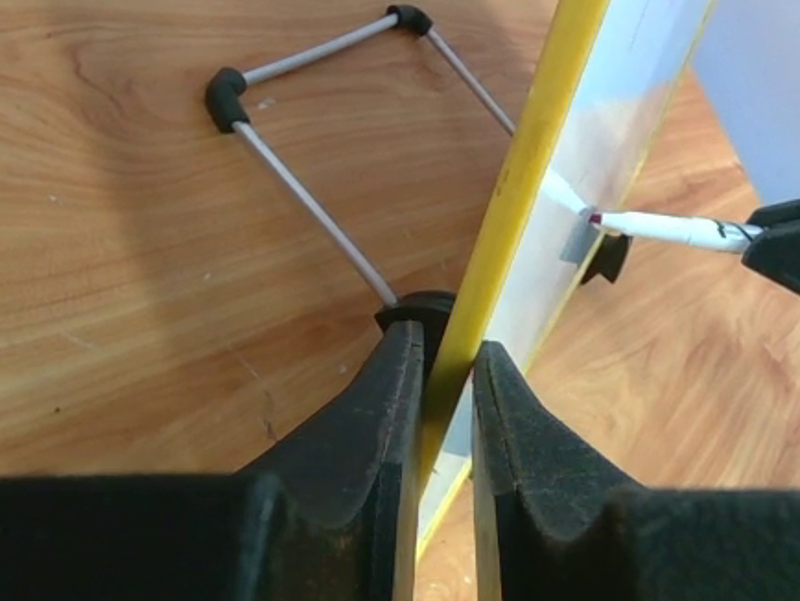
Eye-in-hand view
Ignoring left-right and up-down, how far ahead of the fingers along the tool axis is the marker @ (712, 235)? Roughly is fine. about 4 in
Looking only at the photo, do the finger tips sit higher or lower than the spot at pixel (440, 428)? higher
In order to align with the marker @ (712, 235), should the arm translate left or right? right
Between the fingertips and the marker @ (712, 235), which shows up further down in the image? the fingertips
